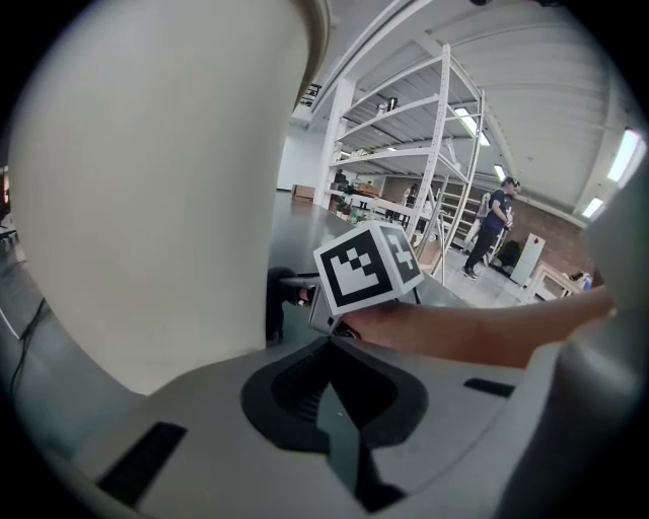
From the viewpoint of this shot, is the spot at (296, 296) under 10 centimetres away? no
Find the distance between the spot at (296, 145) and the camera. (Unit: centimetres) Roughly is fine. 468 centimetres
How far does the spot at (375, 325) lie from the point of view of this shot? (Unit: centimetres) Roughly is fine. 14 centimetres
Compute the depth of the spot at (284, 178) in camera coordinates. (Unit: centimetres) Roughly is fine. 516 centimetres
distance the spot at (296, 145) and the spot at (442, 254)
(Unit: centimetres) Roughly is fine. 581 centimetres
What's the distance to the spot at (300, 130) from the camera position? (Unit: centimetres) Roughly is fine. 443 centimetres
